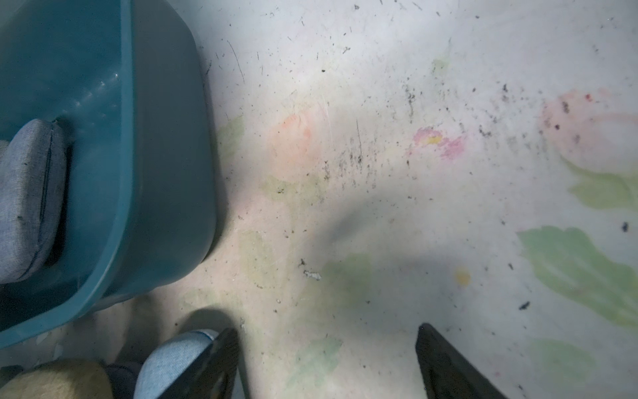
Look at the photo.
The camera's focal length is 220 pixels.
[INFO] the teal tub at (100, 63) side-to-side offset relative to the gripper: 22.8 cm to the left
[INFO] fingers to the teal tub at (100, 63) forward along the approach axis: 20.2 cm
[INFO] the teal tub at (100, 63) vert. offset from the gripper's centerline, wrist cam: 10.7 cm up
